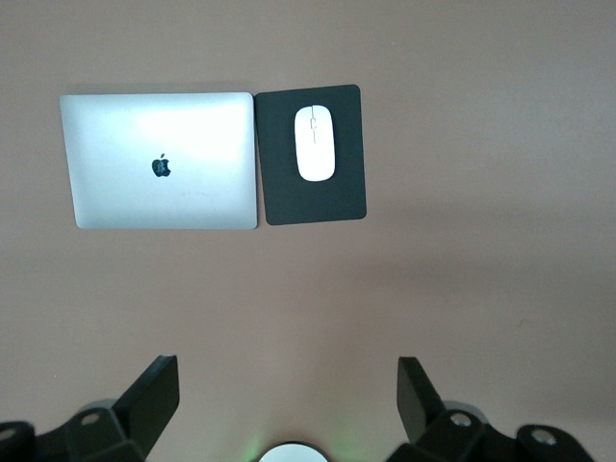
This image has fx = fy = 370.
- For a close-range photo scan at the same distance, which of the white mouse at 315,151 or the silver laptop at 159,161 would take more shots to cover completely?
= the silver laptop
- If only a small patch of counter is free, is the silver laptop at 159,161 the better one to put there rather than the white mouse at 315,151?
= no
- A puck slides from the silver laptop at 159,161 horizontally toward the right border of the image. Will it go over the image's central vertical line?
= yes
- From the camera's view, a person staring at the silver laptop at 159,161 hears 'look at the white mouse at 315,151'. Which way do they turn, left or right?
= right
